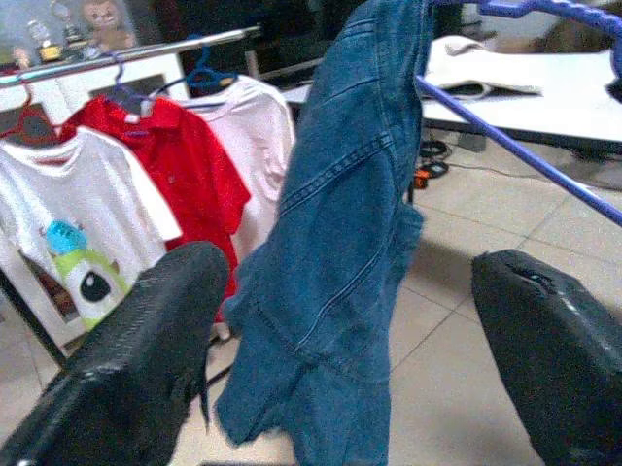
front-most of pixel column 165, row 73, pixel column 143, row 422: Pixel column 143, row 422
pixel column 219, row 213–pixel column 184, row 411 distance: 81 centimetres
camera range to pixel column 167, row 214: 76 centimetres
measured depth of pixel column 568, row 441: 7 centimetres
